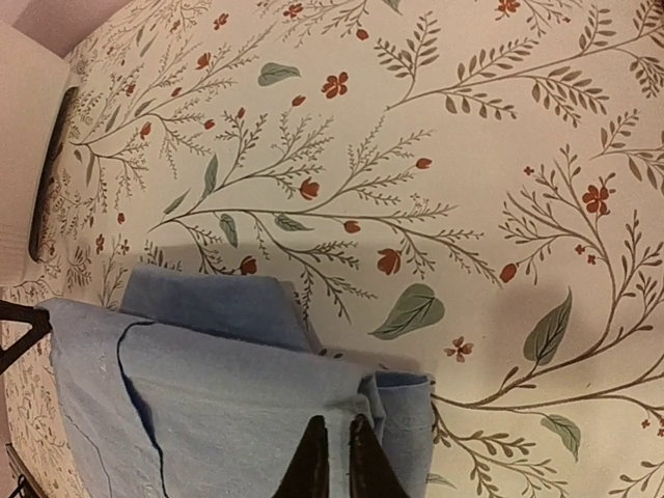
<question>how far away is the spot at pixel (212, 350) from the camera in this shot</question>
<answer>I'd estimate 146 mm.</answer>
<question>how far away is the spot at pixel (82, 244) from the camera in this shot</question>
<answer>I'd estimate 277 mm.</answer>
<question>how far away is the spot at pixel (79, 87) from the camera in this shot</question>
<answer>I'd estimate 353 mm.</answer>
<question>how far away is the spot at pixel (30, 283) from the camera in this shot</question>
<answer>I'd estimate 341 mm.</answer>
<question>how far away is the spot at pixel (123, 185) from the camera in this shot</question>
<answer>I'd estimate 255 mm.</answer>
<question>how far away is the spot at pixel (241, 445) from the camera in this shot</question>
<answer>I'd estimate 146 mm.</answer>
